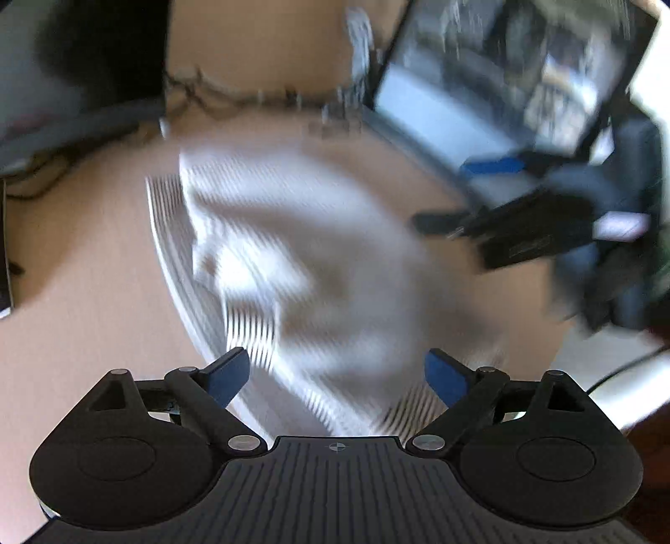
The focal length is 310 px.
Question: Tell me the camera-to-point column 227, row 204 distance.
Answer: 24.1 centimetres

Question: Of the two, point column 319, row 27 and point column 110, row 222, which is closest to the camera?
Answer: point column 110, row 222

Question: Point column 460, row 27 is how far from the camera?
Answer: 30.9 centimetres

